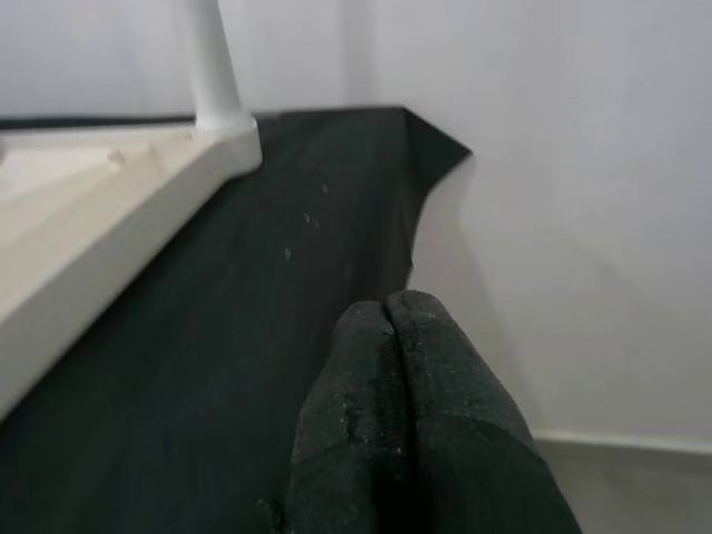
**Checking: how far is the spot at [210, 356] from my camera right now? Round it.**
Approximately 20 cm.

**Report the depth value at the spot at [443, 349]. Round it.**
I'd estimate 7 cm.

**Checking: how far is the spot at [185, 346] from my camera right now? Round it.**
21 cm.

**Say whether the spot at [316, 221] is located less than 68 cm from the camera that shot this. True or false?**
true

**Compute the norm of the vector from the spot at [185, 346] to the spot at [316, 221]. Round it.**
They're about 12 cm apart.

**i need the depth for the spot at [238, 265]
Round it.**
The camera is 26 cm from the spot at [238, 265].

